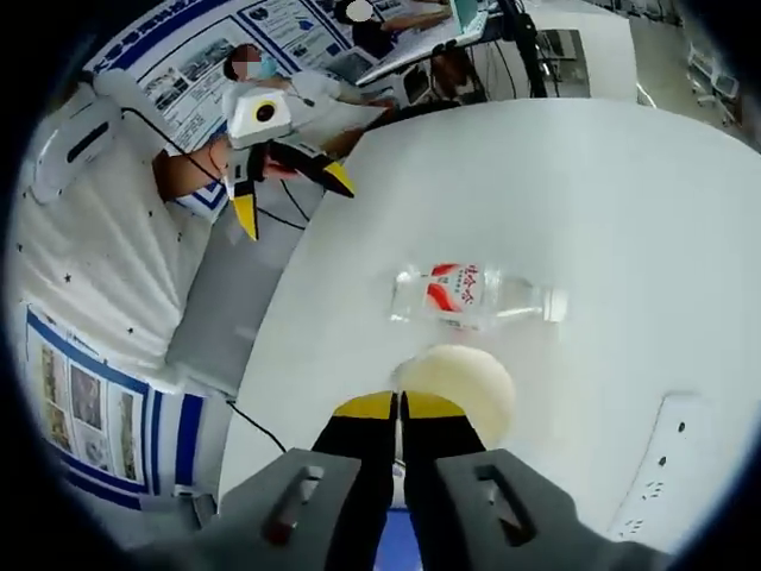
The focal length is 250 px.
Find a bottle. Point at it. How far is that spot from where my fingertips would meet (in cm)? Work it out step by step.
Where the fingertips would meet: at (414, 379), depth ≈ 12.8 cm
Bottle: at (469, 296), depth ≈ 18.2 cm
Ahead = object depth - fingertip depth = 18.2 - 12.8 = 5.4 cm
Right of the fingertips ≈ 4.5 cm
Down from the fingertips ≈ -4.1 cm
Total distance = sqrt(ahead^2 + right^2 + down^2) = sqrt(5.4^2 + 4.5^2 + (-4.1)^2) = 8.1 cm
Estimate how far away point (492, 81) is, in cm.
122.7
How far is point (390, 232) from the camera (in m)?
0.337
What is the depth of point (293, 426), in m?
0.277
